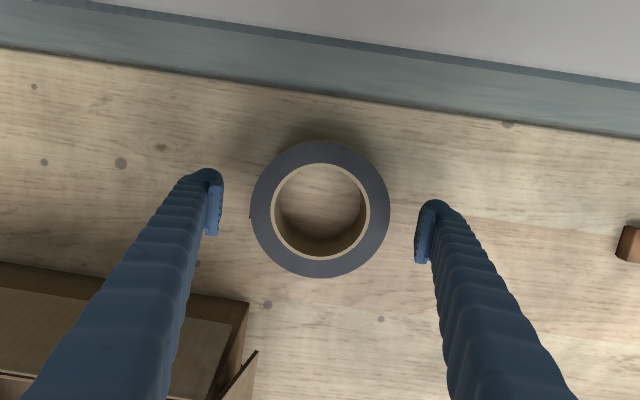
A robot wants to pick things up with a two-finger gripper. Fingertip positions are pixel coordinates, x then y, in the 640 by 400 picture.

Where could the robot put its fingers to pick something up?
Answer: [[244, 202], [293, 204]]

